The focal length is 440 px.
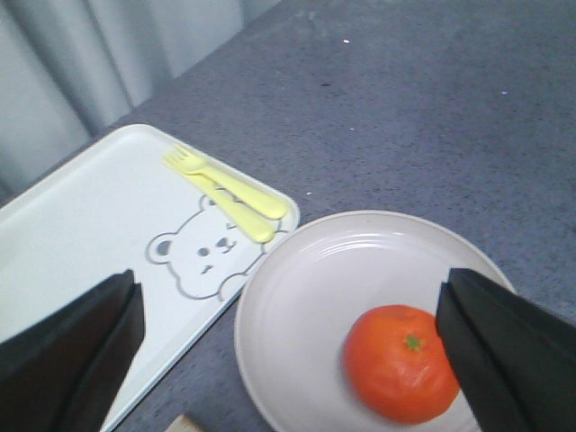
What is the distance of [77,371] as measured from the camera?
7.9 cm

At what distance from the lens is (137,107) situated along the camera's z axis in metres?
0.565

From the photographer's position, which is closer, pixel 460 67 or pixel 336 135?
pixel 336 135

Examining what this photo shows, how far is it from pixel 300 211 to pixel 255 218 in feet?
0.141

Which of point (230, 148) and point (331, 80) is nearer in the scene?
point (230, 148)

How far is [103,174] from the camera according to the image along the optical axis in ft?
1.564

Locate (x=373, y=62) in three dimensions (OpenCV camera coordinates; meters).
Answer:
(0.109, -0.171, 0.567)

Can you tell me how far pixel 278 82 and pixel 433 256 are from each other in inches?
12.47

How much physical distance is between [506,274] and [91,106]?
475 millimetres

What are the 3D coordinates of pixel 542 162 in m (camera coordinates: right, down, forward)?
(0.235, -0.031, 0.413)

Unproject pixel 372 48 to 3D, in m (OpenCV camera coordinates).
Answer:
(0.111, -0.197, 0.591)

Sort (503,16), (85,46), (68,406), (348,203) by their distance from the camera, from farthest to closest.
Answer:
(503,16), (85,46), (348,203), (68,406)

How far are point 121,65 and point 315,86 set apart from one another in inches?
9.25

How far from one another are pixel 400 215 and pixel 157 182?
0.251m

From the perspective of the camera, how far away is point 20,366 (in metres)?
0.066

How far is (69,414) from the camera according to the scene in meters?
0.076

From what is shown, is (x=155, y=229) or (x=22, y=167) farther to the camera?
(x=22, y=167)

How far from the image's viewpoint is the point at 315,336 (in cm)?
32.6

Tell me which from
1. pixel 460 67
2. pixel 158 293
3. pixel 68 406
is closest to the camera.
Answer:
pixel 68 406

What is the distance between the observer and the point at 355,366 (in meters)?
0.269

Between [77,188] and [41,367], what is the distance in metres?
0.437

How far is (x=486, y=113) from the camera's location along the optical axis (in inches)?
18.50

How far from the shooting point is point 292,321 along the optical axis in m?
0.333
